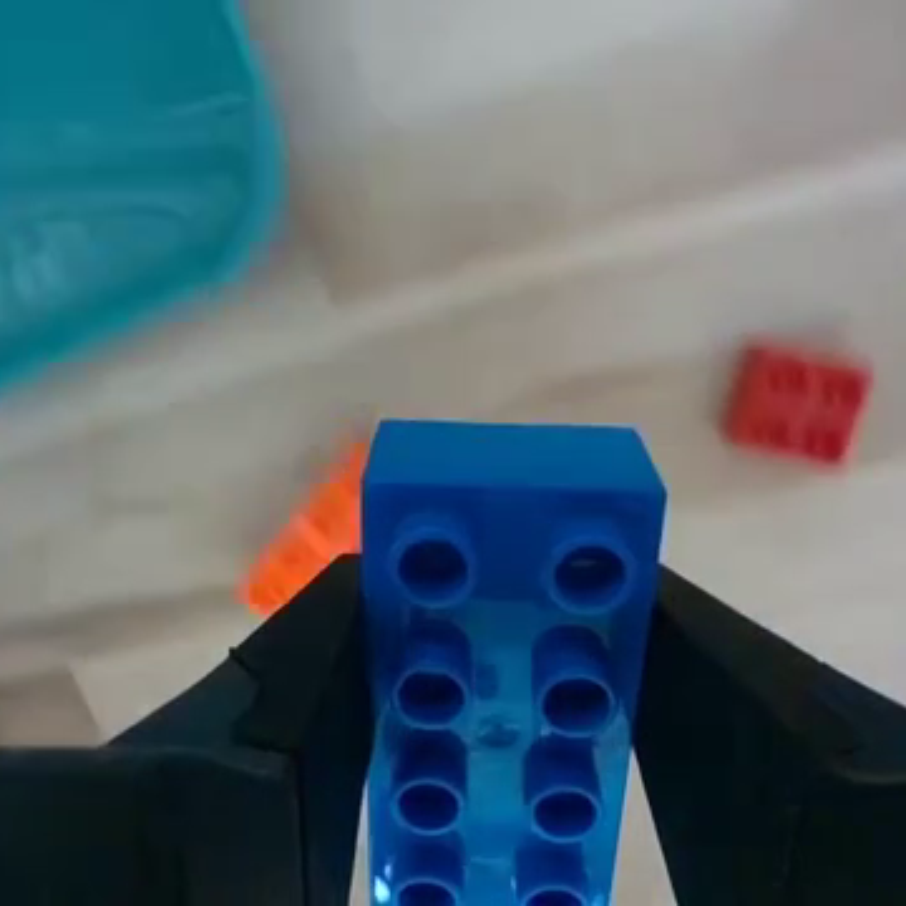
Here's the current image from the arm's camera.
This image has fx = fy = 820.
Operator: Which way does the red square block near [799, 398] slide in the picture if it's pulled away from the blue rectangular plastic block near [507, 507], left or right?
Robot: right
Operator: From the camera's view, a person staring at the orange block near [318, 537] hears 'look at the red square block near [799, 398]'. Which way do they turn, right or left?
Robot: right
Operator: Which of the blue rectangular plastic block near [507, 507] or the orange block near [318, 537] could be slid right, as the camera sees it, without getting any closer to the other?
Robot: the blue rectangular plastic block
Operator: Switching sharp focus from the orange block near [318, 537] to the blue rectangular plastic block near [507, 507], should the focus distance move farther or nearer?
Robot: nearer
